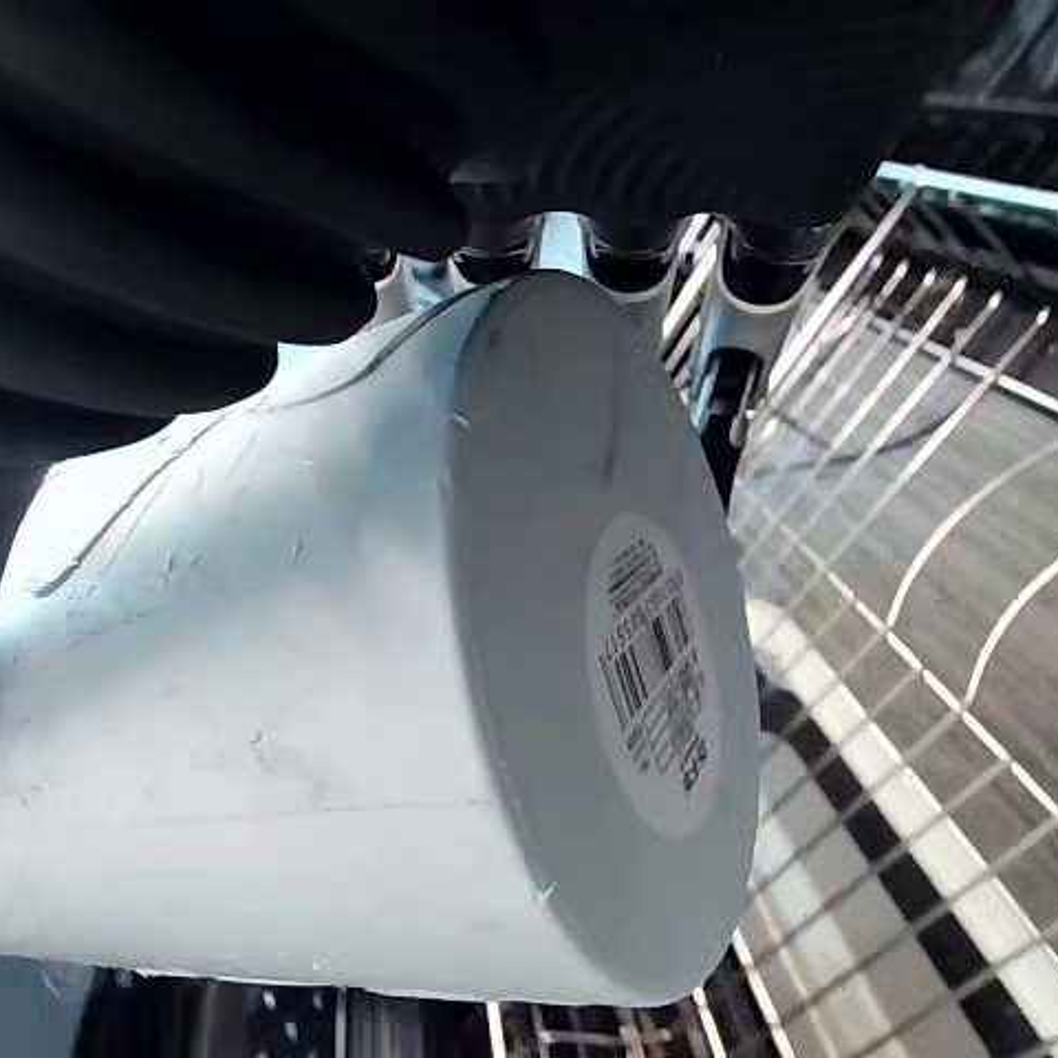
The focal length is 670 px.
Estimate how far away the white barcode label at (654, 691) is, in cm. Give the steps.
Physical size ≈ 4.6 cm
Endpoints: (626, 514), (677, 834)
Size in the image = √((677 − 626)² + (834 − 514)²) = 324 px
Depth = focal length × physical size ÷ size in the image = 670 × 4.6 ÷ 324 = 9.5 cm
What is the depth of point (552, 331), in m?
0.087
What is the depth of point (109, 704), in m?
0.083
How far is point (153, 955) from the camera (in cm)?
9.3
